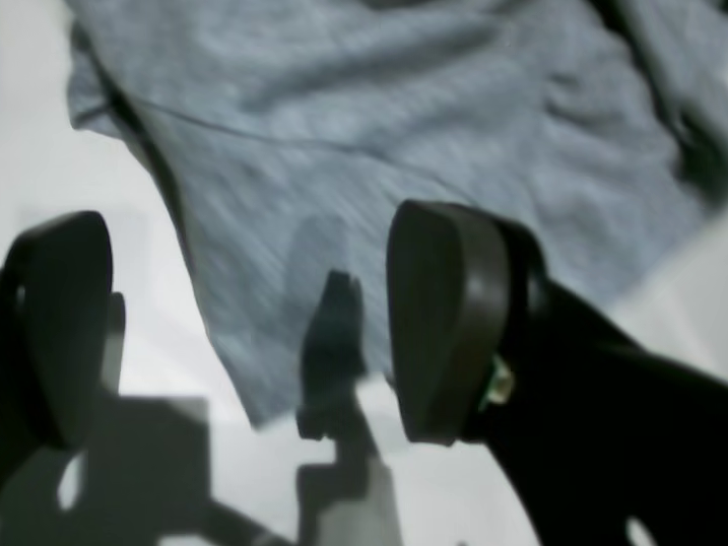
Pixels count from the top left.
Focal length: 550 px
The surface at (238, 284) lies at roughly 16.3 cm from the camera.
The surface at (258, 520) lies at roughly 15.7 cm from the camera.
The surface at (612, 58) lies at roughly 22.9 cm from the camera.
